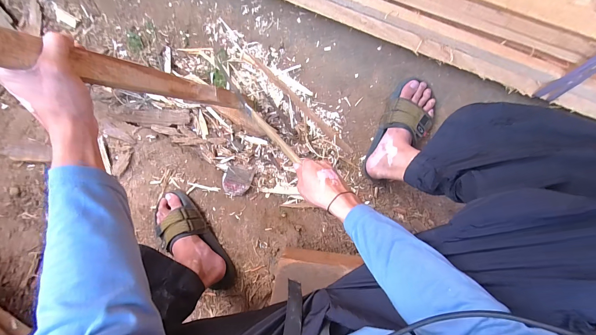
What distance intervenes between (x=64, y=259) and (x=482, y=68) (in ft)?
2.293

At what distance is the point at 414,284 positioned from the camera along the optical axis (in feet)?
1.080

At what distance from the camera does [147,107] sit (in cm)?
73.1

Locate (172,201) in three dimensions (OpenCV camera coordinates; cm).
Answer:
(-30.7, 8.4, 63.6)

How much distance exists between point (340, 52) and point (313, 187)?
381 mm

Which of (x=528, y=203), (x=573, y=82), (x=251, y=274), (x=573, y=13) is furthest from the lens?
(x=251, y=274)

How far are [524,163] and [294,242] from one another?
484mm

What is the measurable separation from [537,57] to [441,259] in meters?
0.408

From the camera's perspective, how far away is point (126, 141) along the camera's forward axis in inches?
26.48

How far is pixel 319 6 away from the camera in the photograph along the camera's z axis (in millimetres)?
538

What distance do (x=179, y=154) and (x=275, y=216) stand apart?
299 mm

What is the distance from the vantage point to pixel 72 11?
781 mm

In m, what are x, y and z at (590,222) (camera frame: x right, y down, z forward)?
(0.307, 0.057, 0.274)

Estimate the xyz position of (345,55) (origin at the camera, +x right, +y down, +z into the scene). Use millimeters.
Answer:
(117, -274, 637)

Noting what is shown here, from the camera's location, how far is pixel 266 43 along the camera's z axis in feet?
2.221

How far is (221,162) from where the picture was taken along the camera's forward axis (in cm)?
71.0

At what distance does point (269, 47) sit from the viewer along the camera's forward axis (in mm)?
680

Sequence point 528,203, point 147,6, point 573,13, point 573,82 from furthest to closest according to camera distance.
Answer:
point 147,6 > point 573,82 > point 573,13 > point 528,203

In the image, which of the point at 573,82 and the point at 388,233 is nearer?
the point at 388,233

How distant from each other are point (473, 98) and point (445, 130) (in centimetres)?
19.9

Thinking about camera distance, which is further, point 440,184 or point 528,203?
point 440,184

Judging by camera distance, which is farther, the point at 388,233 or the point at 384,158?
the point at 384,158

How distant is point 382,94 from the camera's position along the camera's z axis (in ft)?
2.156
